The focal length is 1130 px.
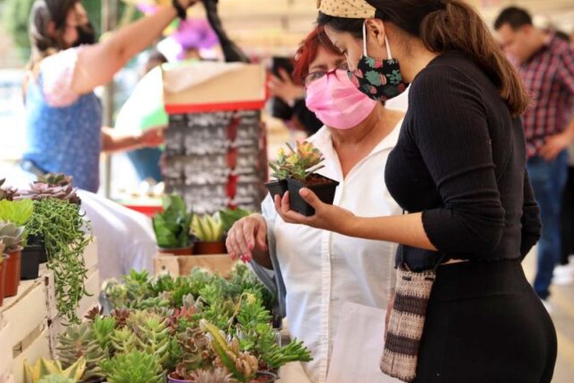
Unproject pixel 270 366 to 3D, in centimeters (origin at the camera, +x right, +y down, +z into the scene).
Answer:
(-4, 42, 272)

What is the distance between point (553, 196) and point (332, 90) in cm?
490

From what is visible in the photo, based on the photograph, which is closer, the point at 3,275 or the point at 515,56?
the point at 3,275

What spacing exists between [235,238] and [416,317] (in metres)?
0.98

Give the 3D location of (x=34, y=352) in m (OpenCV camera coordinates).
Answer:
(-0.57, 0.36, 2.57)

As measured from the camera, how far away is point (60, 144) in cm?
480

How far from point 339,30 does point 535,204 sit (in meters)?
0.66

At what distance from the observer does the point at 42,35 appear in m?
5.03

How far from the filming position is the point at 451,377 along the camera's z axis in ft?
8.07

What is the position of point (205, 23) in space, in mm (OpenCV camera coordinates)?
(-507, -1039, 6998)

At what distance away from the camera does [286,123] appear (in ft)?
21.2

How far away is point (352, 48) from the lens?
2561 millimetres

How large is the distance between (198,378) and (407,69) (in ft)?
2.67

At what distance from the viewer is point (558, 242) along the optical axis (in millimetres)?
7689

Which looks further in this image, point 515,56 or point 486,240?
point 515,56

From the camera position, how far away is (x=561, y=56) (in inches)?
299

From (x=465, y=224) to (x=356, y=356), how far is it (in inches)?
38.7

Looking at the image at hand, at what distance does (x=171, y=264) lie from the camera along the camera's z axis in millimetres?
4405

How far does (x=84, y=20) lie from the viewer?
203 inches

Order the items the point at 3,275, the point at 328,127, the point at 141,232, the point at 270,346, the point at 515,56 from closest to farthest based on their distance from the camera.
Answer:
the point at 3,275 → the point at 270,346 → the point at 328,127 → the point at 141,232 → the point at 515,56

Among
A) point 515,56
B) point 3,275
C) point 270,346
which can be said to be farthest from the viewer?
point 515,56

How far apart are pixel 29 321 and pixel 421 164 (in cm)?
94
